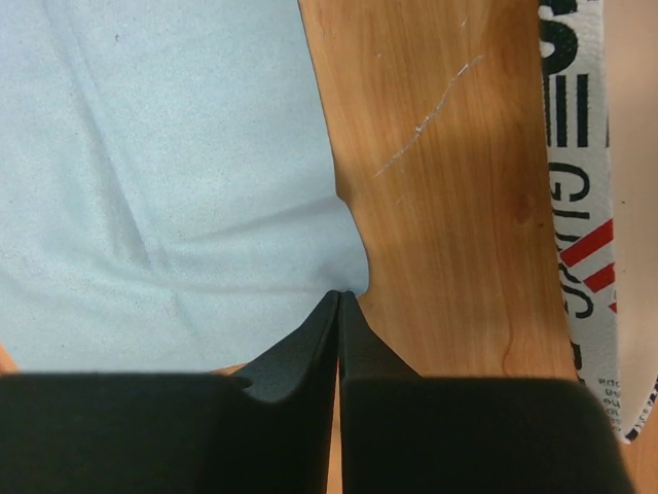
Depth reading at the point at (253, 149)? The depth is 13.5 centimetres.
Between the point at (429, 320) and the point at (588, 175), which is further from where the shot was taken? The point at (429, 320), I'd say.
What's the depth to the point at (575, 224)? 9.2 centimetres or so.
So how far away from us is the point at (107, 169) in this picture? It's roughly 13.9 centimetres from the lens.
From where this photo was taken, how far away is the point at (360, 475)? I'd say 2.9 centimetres.
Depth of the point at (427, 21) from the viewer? The camera is 12.0 centimetres from the point at (427, 21).
